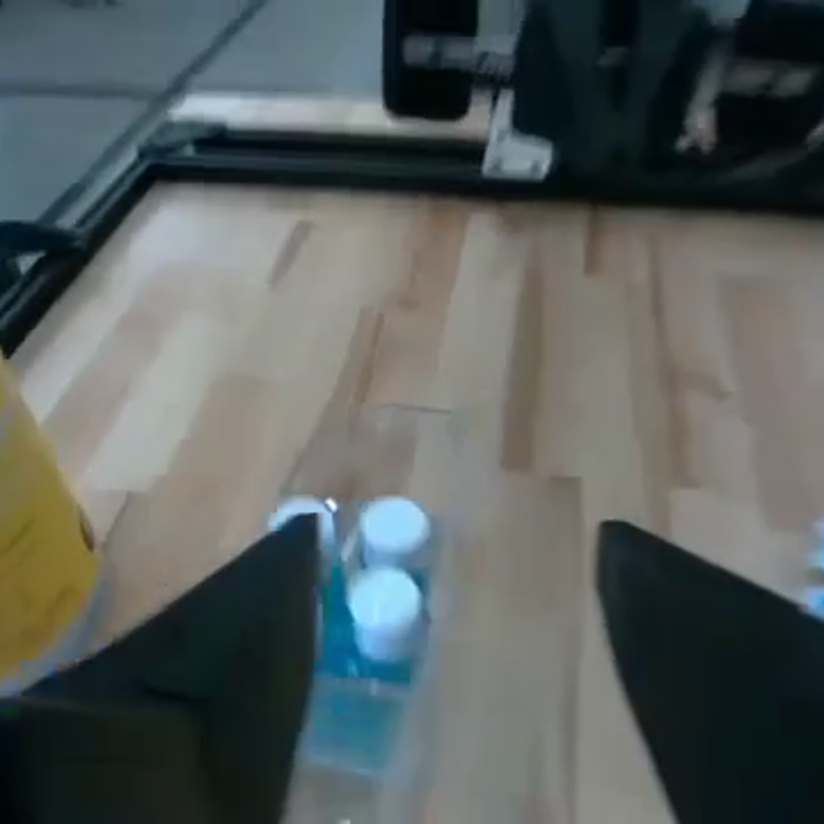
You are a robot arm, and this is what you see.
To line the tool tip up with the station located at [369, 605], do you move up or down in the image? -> Down
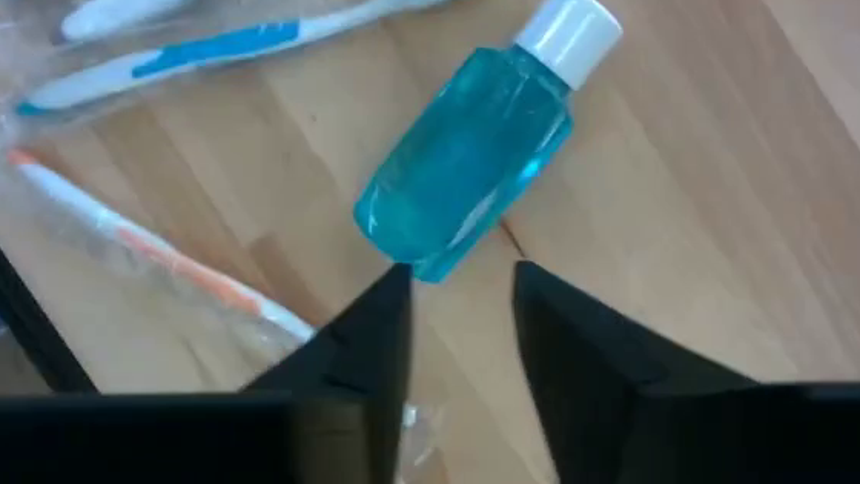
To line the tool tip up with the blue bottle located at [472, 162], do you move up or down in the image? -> Up
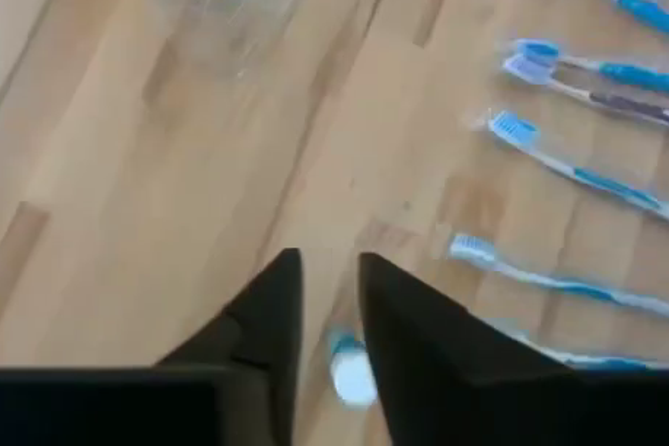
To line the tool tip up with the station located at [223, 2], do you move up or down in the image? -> Up
